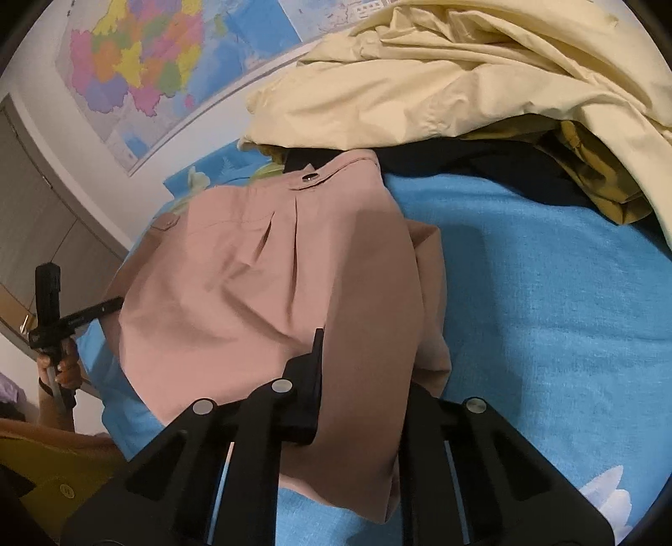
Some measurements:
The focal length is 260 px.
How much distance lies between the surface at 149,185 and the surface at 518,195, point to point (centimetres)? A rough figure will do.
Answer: roughly 88 centimetres
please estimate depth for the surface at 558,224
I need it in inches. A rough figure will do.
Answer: About 5 inches from the camera.
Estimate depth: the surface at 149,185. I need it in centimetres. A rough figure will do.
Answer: It's 60 centimetres away.
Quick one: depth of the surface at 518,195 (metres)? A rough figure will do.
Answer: It's roughly 0.15 metres from the lens.
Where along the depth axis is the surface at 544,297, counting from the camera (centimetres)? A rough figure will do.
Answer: Around 11 centimetres.
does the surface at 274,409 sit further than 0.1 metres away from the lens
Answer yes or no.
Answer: No
